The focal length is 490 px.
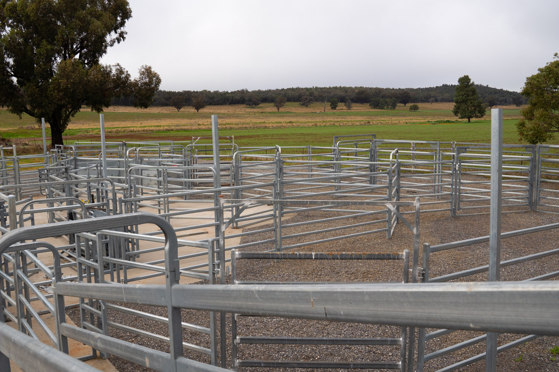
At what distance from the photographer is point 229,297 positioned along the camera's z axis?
3.44 feet

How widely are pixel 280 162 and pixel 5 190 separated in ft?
27.7

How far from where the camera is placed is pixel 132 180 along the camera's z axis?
921cm

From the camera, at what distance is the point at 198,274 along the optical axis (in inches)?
221

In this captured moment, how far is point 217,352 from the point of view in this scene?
503cm

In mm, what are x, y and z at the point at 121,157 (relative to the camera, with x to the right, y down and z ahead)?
(-6177, -1130, 18821)

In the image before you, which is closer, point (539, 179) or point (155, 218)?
point (155, 218)

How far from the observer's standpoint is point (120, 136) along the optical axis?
56.9 meters

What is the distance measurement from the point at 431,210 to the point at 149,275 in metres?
8.41

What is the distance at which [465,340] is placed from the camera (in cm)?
497

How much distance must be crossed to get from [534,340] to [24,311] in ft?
18.2

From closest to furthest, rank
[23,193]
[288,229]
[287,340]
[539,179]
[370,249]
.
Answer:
[287,340]
[370,249]
[288,229]
[539,179]
[23,193]

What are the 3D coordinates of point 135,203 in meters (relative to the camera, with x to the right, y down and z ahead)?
(-2.33, 0.28, 7.78)

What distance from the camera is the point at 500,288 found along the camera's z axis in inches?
25.4

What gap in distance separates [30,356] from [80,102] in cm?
3013

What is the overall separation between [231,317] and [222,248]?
81cm

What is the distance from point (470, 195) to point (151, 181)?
10.7 metres

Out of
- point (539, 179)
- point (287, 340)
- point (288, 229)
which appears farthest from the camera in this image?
point (539, 179)

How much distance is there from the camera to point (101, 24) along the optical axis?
28368 millimetres

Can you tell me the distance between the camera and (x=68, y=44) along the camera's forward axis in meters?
28.6

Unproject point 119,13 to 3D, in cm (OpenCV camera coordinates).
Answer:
(-1024, -1109, 3069)

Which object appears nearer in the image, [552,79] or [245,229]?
[245,229]

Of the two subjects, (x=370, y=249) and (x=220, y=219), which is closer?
(x=220, y=219)
